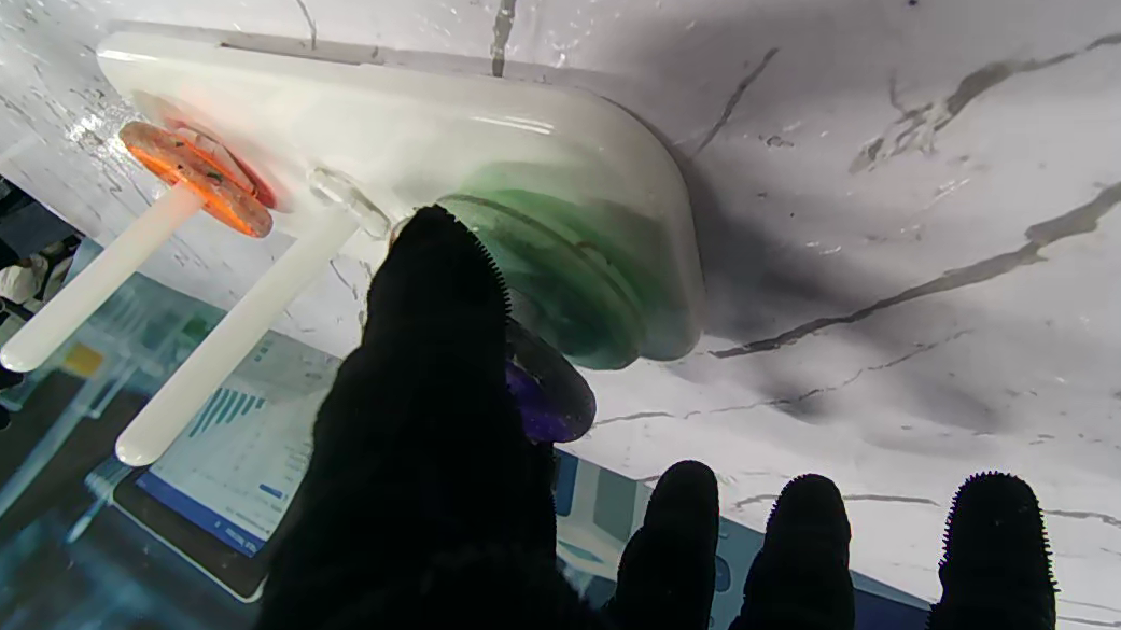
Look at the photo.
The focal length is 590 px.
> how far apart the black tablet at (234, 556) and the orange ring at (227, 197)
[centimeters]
roughly 59.3 cm
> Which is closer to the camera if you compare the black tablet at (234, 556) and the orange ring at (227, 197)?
the orange ring
